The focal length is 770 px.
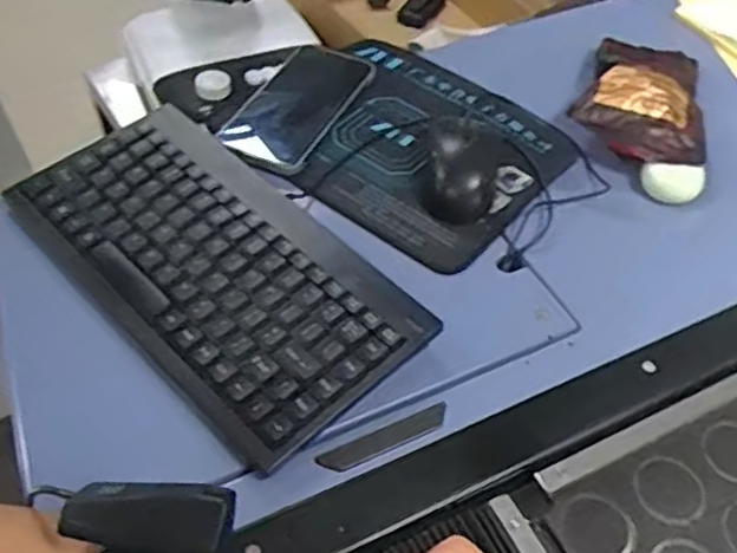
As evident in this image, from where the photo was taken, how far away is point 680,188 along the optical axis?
2.113ft

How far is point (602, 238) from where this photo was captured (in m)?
0.581

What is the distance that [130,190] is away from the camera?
0.536 m

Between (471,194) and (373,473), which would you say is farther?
(471,194)

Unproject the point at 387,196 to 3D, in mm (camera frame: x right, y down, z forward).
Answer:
(15, -61, 588)

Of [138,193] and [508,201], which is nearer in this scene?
[138,193]

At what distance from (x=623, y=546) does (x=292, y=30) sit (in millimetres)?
922

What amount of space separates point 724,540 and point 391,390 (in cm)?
20.5

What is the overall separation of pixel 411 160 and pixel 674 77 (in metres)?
0.275

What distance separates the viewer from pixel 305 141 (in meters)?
0.626

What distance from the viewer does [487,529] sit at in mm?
423

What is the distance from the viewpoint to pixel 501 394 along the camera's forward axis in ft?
1.586

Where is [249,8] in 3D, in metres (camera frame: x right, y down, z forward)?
(-0.162, -0.366, 1.052)

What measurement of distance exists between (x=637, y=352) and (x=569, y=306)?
0.178 ft

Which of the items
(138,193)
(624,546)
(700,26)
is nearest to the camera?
(624,546)

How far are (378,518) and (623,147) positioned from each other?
41.5 cm

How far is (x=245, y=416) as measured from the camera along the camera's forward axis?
43.4cm

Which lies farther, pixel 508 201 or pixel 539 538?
pixel 508 201

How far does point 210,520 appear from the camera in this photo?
1.066 ft

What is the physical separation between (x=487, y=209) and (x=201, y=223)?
21.3cm

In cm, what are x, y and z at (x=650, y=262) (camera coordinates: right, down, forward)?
(21.0, -1.0, 57.2)

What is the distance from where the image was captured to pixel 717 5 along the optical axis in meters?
0.800

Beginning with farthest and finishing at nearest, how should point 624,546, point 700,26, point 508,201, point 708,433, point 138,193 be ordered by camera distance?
point 700,26
point 508,201
point 138,193
point 708,433
point 624,546
